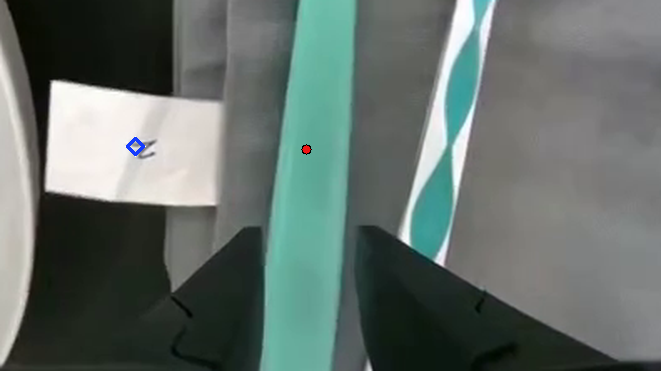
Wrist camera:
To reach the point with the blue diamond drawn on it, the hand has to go left.
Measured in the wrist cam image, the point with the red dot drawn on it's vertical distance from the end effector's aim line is 0.7 inches up.
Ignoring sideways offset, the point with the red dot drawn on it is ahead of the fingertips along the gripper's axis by 0.6 inches.
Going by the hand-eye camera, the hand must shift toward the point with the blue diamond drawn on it up.
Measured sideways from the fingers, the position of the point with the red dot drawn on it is 0.1 inches left.
